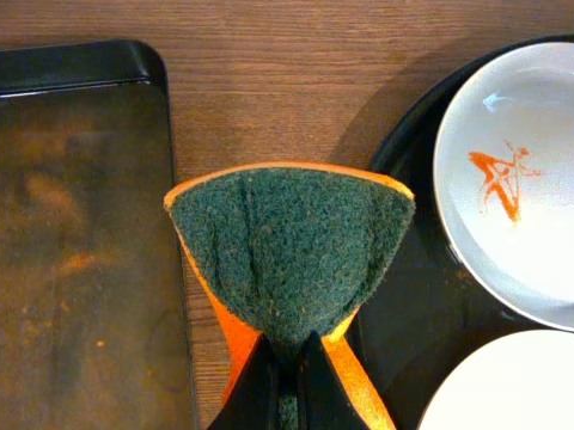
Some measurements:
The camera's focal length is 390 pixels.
<question>Can you tell how far the round tray at pixel column 411, row 323 is from the camera in cm? Answer in a sentence.</question>
<answer>The round tray at pixel column 411, row 323 sits about 24 cm away.</answer>
<question>Tell me the distance between the camera and the green-and-orange sponge at pixel column 292, row 252. (Unit: cm) Answer in a sentence.</question>
<answer>It's 9 cm away.</answer>
<question>The point at column 288, row 376 vs the point at column 414, row 184: is the first one nearer the camera? True or false?</question>
<answer>True.</answer>
<question>How much is the distance from the green-and-orange sponge at pixel column 292, row 252 to the round tray at pixel column 411, row 323 in cm? Tell me briefly.</question>
<answer>Around 18 cm.</answer>
<question>Can you tell how far the point at column 405, row 112 is from the camera in cm? Tell me briefly.</question>
<answer>Somewhere near 25 cm.</answer>
<question>How far is the point at column 298, row 149 from me, looking through this camera in cm? Tell me briefly.</question>
<answer>26 cm, roughly.</answer>
